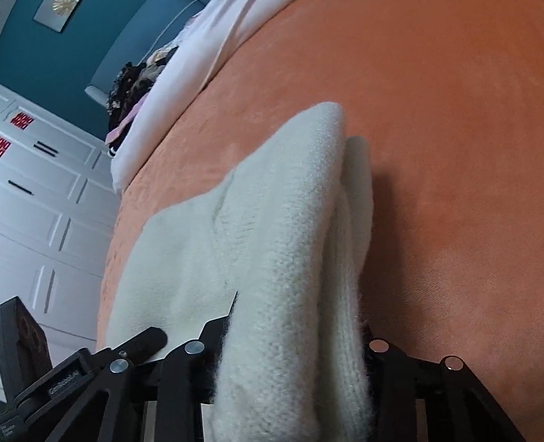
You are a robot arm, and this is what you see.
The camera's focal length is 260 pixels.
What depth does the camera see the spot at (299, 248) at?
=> Approximately 0.090 metres.
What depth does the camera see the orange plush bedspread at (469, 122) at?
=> Approximately 0.125 metres.
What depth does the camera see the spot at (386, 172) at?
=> Approximately 0.161 metres.
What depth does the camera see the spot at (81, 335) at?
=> Approximately 0.947 metres.
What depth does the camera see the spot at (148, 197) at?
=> Approximately 0.627 metres.
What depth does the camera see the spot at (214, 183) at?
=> Approximately 0.346 metres.
